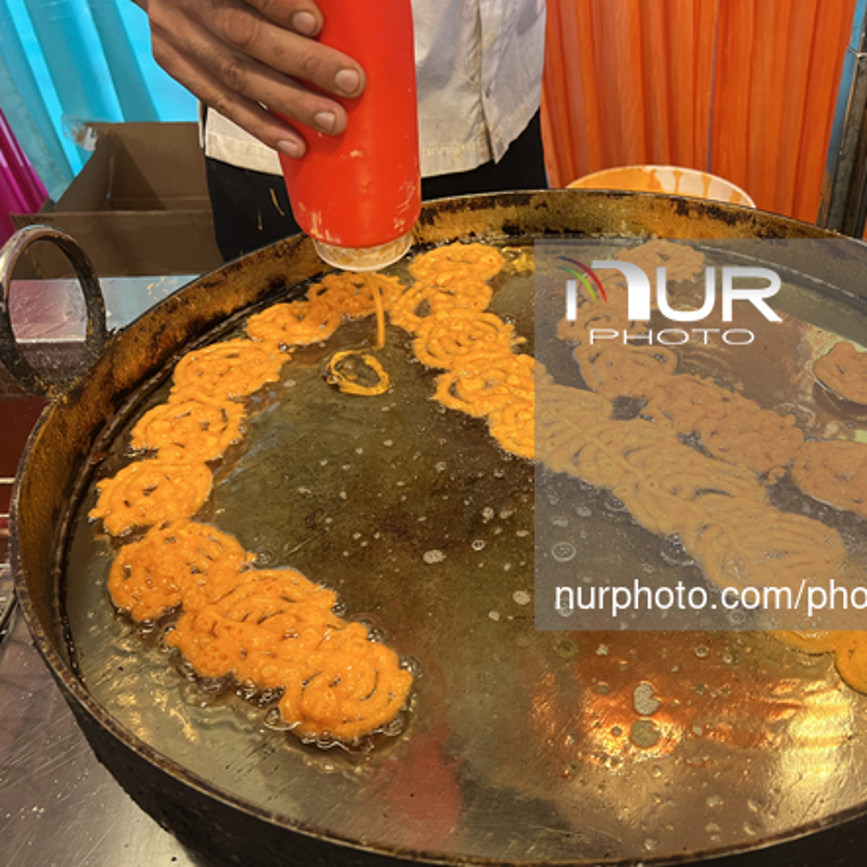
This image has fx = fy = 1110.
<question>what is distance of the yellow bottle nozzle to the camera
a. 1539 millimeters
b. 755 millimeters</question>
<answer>b.</answer>
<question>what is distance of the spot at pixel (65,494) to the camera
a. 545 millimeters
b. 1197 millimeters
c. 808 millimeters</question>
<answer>c.</answer>
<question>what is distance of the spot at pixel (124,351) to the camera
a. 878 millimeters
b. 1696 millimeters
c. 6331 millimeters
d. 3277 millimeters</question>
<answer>a.</answer>
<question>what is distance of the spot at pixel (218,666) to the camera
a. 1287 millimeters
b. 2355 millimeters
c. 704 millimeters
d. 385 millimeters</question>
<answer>c.</answer>
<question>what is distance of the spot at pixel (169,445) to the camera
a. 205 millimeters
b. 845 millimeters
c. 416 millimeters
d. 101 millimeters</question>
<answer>b.</answer>
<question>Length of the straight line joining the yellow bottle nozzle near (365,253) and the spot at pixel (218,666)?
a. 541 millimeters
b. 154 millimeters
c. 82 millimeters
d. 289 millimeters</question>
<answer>d.</answer>
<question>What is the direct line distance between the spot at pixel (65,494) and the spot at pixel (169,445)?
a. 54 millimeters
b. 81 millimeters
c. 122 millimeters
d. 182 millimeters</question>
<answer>b.</answer>
